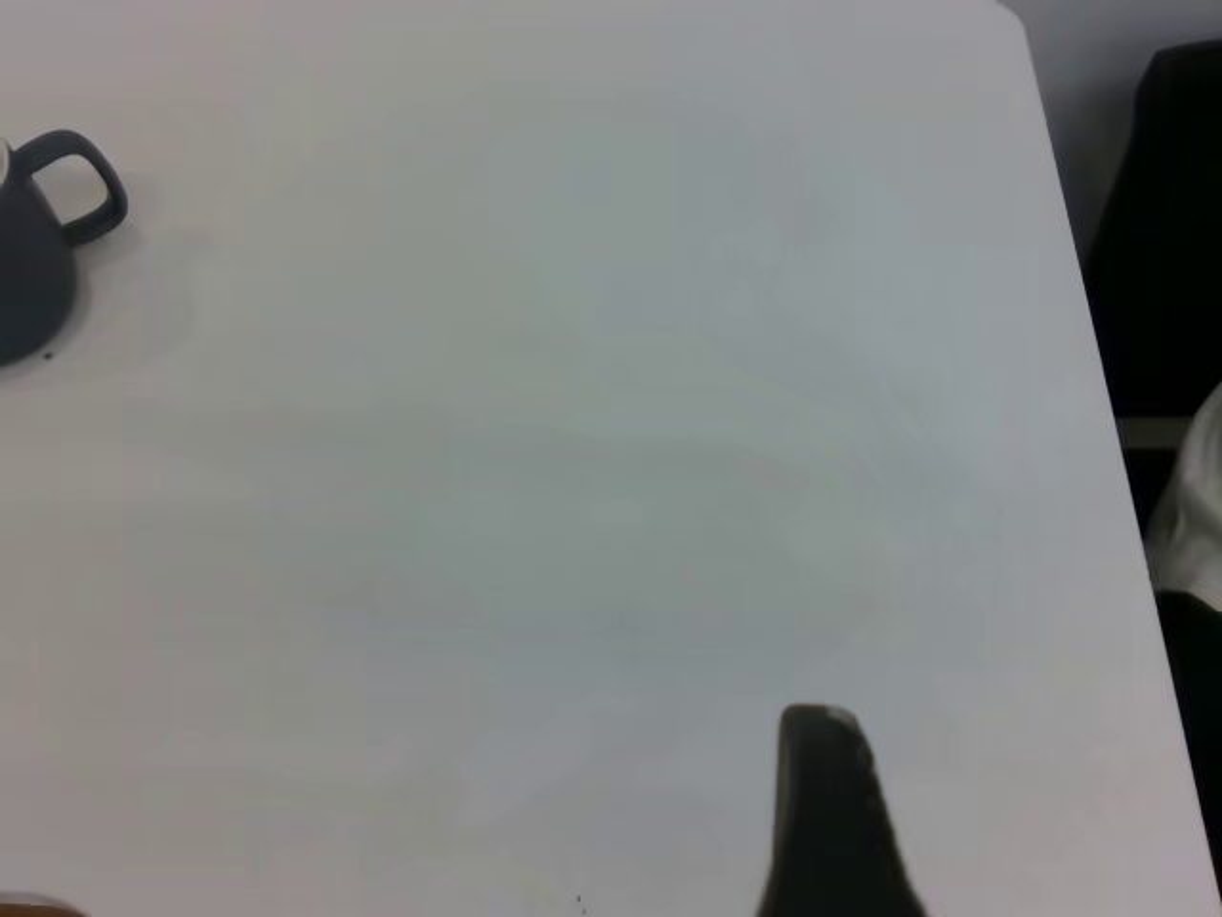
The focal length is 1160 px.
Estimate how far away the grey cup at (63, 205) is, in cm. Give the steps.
Real size ≈ 8.8 cm
Edge pixels: (63, 130), (63, 325)
Apparent size = 325 − 130 = 195 px
Depth = focal length × real size / apparent size = 1160 × 8.8 / 195 = 52.3 cm
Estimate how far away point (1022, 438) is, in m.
0.553
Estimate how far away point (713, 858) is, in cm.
44.7
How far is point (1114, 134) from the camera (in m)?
0.940
